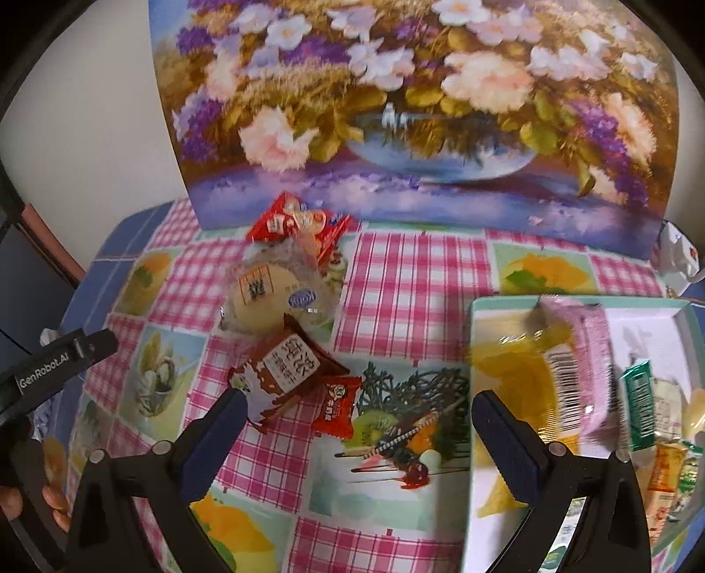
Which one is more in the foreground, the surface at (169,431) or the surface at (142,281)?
surface at (169,431)

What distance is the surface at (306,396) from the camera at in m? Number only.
0.186

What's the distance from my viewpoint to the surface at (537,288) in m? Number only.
0.195

